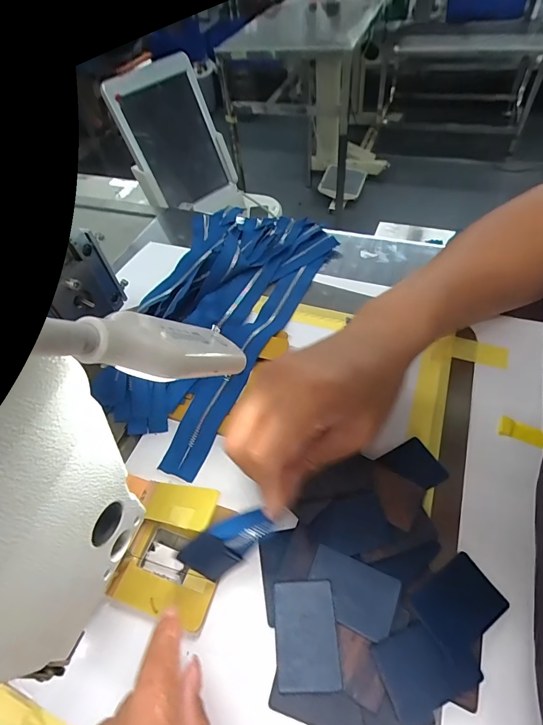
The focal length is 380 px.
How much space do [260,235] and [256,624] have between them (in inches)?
14.60

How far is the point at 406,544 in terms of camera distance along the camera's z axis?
0.777 ft

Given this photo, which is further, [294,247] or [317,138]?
[317,138]

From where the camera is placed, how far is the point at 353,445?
21.5cm

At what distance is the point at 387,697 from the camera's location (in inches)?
7.66

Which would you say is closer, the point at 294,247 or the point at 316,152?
the point at 294,247

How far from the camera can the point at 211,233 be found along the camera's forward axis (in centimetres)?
46.6

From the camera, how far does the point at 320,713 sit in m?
0.198

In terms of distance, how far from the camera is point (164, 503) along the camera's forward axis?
0.816 feet

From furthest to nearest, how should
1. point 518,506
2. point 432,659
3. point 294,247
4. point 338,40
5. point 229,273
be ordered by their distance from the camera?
1. point 338,40
2. point 294,247
3. point 229,273
4. point 518,506
5. point 432,659

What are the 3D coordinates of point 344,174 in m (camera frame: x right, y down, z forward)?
(0.403, -1.040, 2.089)

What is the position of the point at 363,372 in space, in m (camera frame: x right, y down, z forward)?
(0.052, 0.005, 0.210)

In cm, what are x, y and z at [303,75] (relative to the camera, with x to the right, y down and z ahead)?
(16.5, -147.1, 193.0)

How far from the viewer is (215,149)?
25.39 inches

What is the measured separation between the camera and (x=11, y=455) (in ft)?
0.325

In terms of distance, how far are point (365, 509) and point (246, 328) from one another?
19.0 cm

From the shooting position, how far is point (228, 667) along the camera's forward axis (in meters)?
0.219

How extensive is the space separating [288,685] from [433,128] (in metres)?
2.813

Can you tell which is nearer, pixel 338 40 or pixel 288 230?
pixel 288 230

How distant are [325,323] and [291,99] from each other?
7.850 feet

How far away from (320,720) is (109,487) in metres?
0.169

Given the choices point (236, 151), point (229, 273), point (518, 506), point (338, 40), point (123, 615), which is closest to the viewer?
point (123, 615)

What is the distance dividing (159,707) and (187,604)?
3.28 inches
